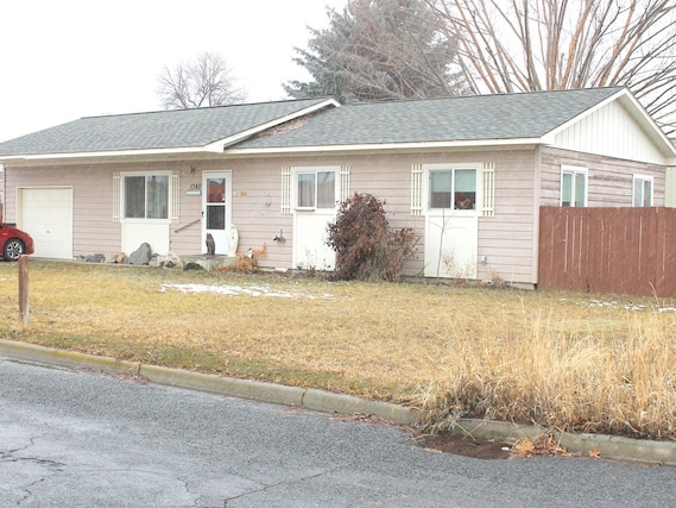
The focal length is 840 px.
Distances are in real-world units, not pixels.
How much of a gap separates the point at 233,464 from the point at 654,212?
12349mm

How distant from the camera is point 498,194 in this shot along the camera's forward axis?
56.7ft

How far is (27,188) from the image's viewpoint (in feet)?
82.9

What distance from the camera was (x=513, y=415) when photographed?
6551mm

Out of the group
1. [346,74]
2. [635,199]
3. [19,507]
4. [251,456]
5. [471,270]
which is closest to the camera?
[19,507]

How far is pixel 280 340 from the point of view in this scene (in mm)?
9967

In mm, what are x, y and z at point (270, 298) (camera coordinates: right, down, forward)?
(-1174, 762, 14467)

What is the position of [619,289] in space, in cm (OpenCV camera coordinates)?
(543, 69, 1620)

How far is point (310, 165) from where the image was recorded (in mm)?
19805

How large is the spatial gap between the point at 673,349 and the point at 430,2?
2781 centimetres

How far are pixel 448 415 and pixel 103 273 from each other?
14.3m

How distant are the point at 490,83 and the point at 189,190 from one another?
16.9 metres

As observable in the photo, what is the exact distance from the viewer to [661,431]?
19.9 feet

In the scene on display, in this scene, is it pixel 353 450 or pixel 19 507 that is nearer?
pixel 19 507

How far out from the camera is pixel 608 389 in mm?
6374

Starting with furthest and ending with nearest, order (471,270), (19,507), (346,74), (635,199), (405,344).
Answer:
(346,74)
(635,199)
(471,270)
(405,344)
(19,507)

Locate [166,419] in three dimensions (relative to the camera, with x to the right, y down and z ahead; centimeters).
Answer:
(-142, 137, 692)

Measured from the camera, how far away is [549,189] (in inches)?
682

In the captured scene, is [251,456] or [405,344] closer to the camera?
[251,456]

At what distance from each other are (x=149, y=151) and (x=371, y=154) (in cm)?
575

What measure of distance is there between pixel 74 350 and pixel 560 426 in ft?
18.5

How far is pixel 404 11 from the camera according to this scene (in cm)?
3383

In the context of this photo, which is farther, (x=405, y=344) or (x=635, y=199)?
(x=635, y=199)
